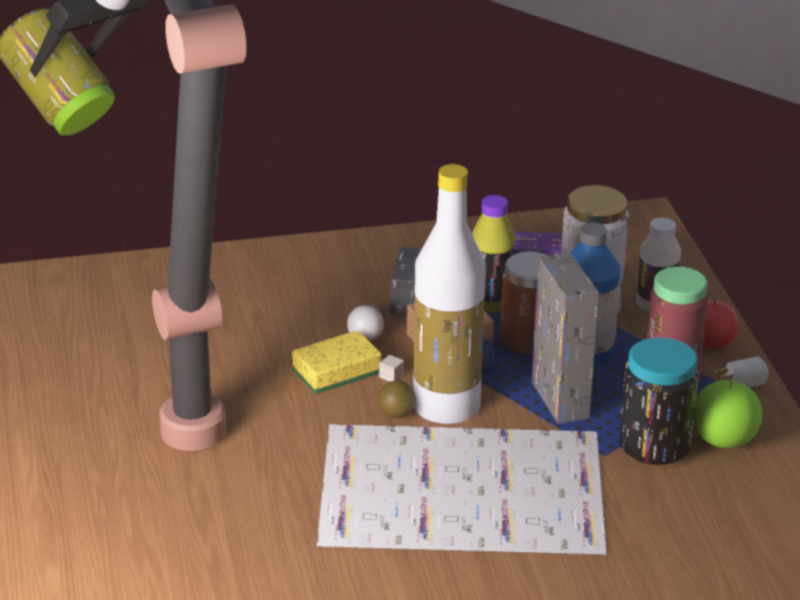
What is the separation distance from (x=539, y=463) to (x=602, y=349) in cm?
21.0

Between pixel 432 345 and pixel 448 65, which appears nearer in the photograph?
pixel 432 345

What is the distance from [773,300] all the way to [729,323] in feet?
5.942

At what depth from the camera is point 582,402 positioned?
2313 mm

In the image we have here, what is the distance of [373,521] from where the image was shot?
217.2 cm

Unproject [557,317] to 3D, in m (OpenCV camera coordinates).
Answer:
(0.172, 0.019, 2.264)

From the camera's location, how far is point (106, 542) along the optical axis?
2142 millimetres

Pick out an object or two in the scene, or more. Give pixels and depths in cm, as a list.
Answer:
- ball (396,399): 230.1 cm

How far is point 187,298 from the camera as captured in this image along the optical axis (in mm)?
2166

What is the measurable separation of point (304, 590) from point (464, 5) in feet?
11.286

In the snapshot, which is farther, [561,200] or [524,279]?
[561,200]

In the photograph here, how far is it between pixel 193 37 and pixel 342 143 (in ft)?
9.294

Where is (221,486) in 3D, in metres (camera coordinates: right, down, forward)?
(-0.191, 0.199, 2.222)

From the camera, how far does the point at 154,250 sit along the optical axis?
2.622 metres

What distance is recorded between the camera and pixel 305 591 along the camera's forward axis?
2081 mm

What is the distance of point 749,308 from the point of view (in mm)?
4166

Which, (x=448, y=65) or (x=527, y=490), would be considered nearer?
(x=527, y=490)

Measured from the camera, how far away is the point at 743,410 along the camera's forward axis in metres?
2.247
